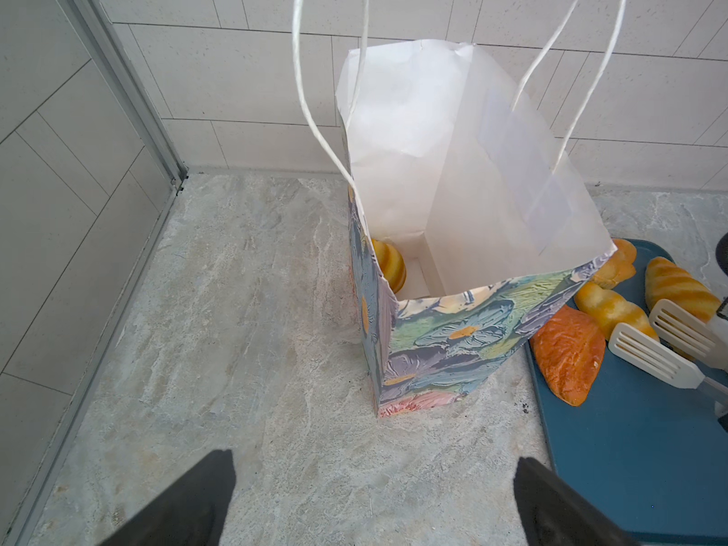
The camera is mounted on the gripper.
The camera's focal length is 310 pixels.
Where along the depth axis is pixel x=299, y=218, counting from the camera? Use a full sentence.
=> Pixel x=299, y=218 appears at a camera distance of 52.0 cm.
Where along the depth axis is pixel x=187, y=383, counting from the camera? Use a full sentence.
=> Pixel x=187, y=383 appears at a camera distance of 37.1 cm.
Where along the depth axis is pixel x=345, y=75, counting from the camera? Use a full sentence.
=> Pixel x=345, y=75 appears at a camera distance of 24.9 cm.
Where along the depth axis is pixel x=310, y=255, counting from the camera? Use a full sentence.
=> Pixel x=310, y=255 appears at a camera distance of 48.0 cm.
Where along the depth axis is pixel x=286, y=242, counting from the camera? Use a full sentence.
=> Pixel x=286, y=242 appears at a camera distance of 49.1 cm.
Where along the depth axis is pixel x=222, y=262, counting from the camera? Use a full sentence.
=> Pixel x=222, y=262 appears at a camera distance of 46.9 cm.
